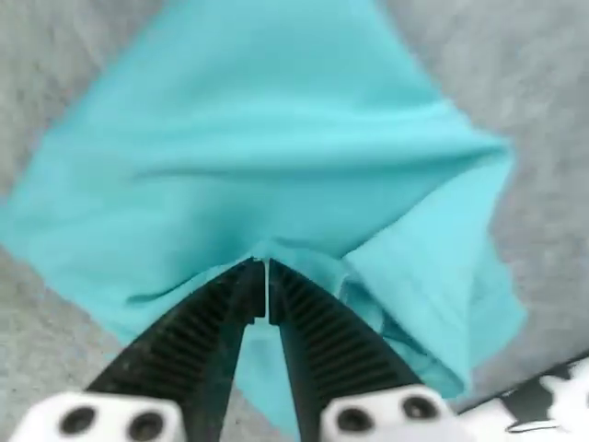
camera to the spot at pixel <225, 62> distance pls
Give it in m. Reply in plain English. The distance between the lens and the spot at pixel <225, 62> is 0.132 metres.
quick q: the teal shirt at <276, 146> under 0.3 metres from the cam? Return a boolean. True
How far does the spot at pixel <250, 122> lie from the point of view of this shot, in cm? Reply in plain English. The range from the camera to the spot at pixel <250, 122> is 13.9 centimetres.
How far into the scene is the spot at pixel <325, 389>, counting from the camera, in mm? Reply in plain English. The depth of the spot at pixel <325, 389> is 85 millimetres.
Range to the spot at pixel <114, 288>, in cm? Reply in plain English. The depth of the spot at pixel <114, 288> is 16.4 centimetres.
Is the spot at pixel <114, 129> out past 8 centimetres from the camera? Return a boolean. True
